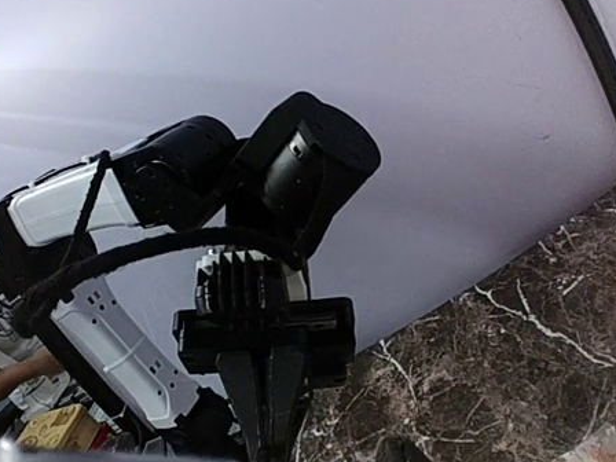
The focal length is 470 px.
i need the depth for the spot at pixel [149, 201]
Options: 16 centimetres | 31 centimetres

31 centimetres

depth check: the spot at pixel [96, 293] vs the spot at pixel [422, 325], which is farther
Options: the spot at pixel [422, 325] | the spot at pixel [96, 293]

the spot at pixel [422, 325]

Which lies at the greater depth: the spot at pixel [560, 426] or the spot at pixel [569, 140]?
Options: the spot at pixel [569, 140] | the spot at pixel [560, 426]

the spot at pixel [569, 140]

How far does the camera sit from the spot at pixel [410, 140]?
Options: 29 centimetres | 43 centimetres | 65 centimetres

65 centimetres

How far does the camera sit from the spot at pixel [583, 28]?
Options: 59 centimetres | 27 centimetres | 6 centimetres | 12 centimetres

59 centimetres

